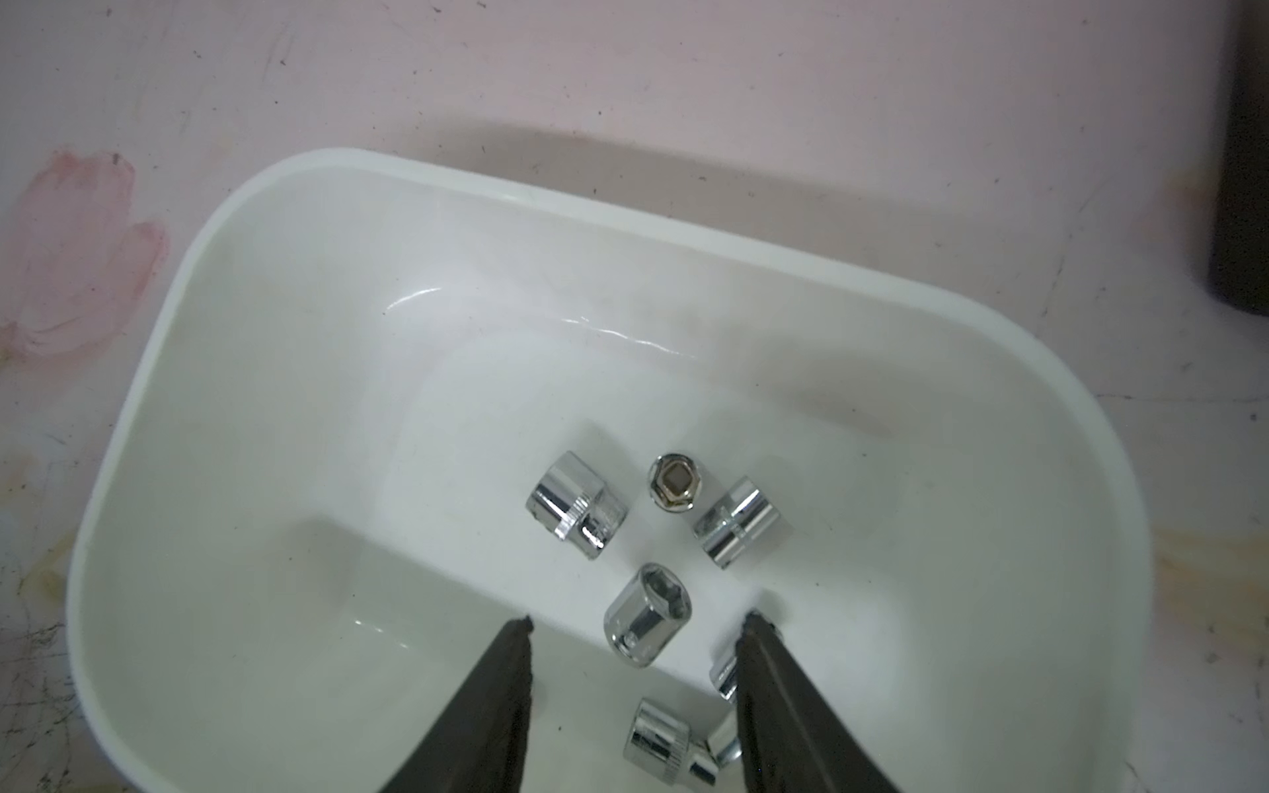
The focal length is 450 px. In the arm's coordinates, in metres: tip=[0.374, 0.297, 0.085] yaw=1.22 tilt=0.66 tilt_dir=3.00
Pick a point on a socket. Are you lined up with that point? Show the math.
Socket: at (647, 639)
Where the gripper would land if it went straight down: (658, 581)
Gap right in the image ≈ -0.004 m
Gap up in the image ≈ -0.018 m
Image right, in the arm's axes = (cos(yaw), sin(yaw)) = (cos(1.22), sin(1.22)) = (0.344, 0.939)
Image up, in the arm's axes = (-sin(yaw), cos(yaw)) = (-0.939, 0.344)
Move = gap right · image right + gap up · image up = -0.004 · (0.344, 0.939) + (-0.018) · (-0.939, 0.344) = (0.016, -0.010) m
New position = tip + move = (0.374, 0.297) + (0.016, -0.010) = (0.390, 0.287) m
Distance to move = √(0.016² + (-0.010)²) = 0.019 m
Lined up (within 0.02 m)? 0.019 < 0.02, so yes
